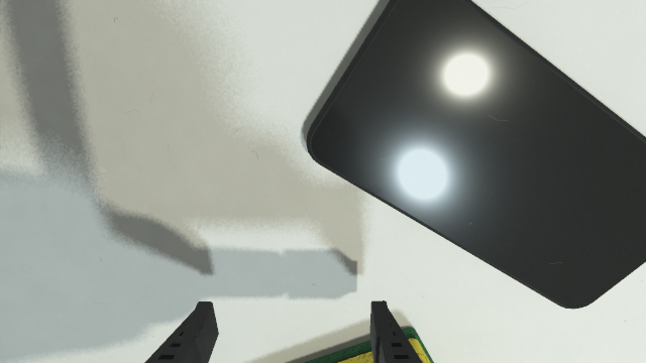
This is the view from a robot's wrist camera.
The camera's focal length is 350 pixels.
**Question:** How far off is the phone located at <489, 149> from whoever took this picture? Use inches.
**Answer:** 5.2 in

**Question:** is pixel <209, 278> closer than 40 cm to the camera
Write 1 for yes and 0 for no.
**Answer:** 1

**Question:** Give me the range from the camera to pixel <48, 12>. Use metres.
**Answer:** 0.123 m

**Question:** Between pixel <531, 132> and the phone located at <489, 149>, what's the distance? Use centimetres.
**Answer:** 1.6 cm

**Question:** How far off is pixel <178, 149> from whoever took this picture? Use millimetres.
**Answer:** 144 mm

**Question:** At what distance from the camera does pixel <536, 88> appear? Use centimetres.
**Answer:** 12.1 cm

